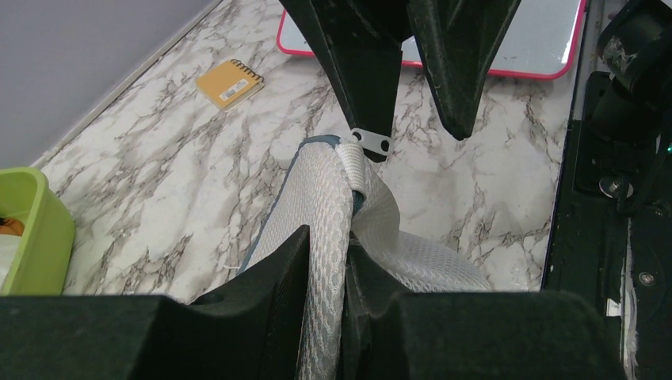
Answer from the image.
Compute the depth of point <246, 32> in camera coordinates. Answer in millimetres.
670 millimetres
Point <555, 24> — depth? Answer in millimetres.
431 millimetres
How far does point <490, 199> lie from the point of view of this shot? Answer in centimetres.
37.9 centimetres
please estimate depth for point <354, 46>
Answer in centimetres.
15.3 centimetres
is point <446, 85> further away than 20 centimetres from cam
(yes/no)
No
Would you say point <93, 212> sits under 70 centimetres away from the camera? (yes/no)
Yes
